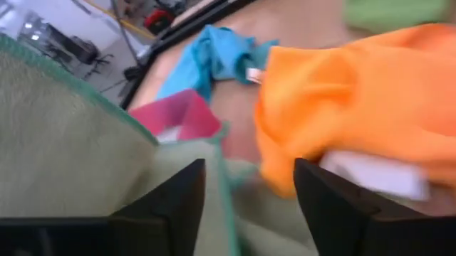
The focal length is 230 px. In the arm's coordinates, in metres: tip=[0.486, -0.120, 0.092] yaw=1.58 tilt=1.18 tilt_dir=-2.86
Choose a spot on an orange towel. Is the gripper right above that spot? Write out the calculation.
Orange towel: pixel (356, 92)
Spot straight below the gripper: (316, 230)
Offset right in the image: about 0.063 m
Offset up in the image: about 0.071 m
Image right, in the arm's axes = (cos(yaw), sin(yaw)) = (cos(1.58), sin(1.58)) = (-0.009, 1.000)
Image up, in the arm's axes = (-sin(yaw), cos(yaw)) = (-1.000, -0.009)
Move = offset right * image right + offset up * image up = 0.063 * (-0.009, 1.000) + 0.071 * (-1.000, -0.009) = (-0.072, 0.062) m
Target = tip + move = (0.486, -0.120) + (-0.072, 0.062) = (0.414, -0.058) m
Length of the move = sqrt((-0.072)^2 + 0.062^2) = 0.095 m
Lined up (within 0.02 m)? 0.095 >= 0.02, so no
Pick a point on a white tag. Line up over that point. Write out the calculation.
White tag: pixel (374, 176)
Spot straight below the gripper: (316, 230)
Offset right in the image: about 0.049 m
Offset up in the image: about 0.015 m
Image right, in the arm's axes = (cos(yaw), sin(yaw)) = (cos(1.58), sin(1.58)) = (-0.009, 1.000)
Image up, in the arm's axes = (-sin(yaw), cos(yaw)) = (-1.000, -0.009)
Move = offset right * image right + offset up * image up = 0.049 * (-0.009, 1.000) + 0.015 * (-1.000, -0.009) = (-0.015, 0.049) m
Target = tip + move = (0.486, -0.120) + (-0.015, 0.049) = (0.471, -0.071) m
Length of the move = sqrt((-0.015)^2 + 0.049^2) = 0.051 m
Already lined up (within 0.02 m)? 0.051 >= 0.02, so no
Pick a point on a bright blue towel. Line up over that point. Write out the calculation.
Bright blue towel: pixel (206, 57)
Spot straight below the gripper: (316, 230)
Offset right in the image: about -0.090 m
Offset up in the image: about 0.268 m
Image right, in the arm's axes = (cos(yaw), sin(yaw)) = (cos(1.58), sin(1.58)) = (-0.009, 1.000)
Image up, in the arm's axes = (-sin(yaw), cos(yaw)) = (-1.000, -0.009)
Move = offset right * image right + offset up * image up = -0.090 * (-0.009, 1.000) + 0.268 * (-1.000, -0.009) = (-0.267, -0.092) m
Target = tip + move = (0.486, -0.120) + (-0.267, -0.092) = (0.219, -0.212) m
Length of the move = sqrt((-0.267)^2 + (-0.092)^2) = 0.282 m
Already lined up (within 0.02 m)? 0.282 >= 0.02, so no
